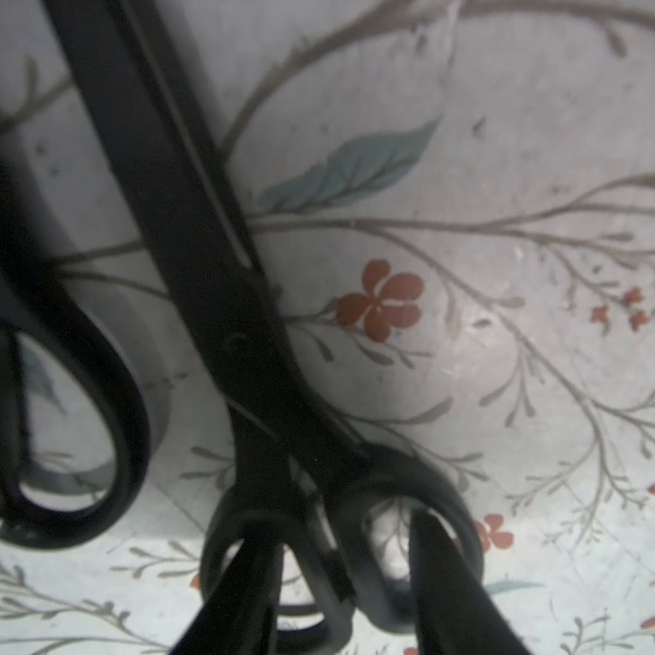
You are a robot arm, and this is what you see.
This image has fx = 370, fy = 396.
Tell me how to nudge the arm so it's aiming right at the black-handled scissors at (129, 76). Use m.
left 0.027; up 0.094
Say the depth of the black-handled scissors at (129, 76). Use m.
0.047
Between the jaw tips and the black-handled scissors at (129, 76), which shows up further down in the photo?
the jaw tips
